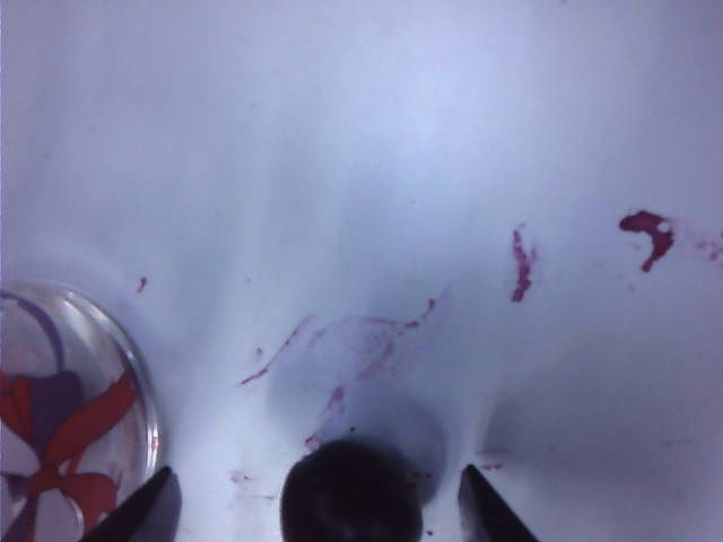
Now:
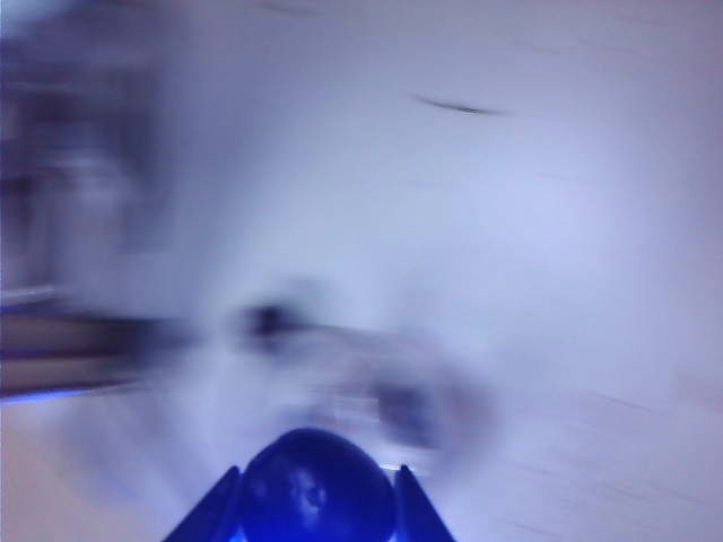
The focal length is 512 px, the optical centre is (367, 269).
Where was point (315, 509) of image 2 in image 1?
moved
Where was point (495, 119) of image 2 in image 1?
out of view
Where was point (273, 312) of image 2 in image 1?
out of view
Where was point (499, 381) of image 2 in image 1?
[193, 340]
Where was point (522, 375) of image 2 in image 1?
[228, 321]
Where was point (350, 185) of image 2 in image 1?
out of view
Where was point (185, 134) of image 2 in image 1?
out of view
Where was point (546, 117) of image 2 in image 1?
out of view
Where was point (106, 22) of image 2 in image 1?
out of view
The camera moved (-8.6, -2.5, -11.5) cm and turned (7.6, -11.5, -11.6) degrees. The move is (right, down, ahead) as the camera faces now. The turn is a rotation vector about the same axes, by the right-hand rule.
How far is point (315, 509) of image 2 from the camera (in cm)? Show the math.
Same point in image 1: it moved, so can't triangulate
Estimated depth ~ 8.8 cm
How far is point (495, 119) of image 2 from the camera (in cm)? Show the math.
Same point in image 1: out of view, so can't triangulate
Estimated depth ~ 26.2 cm
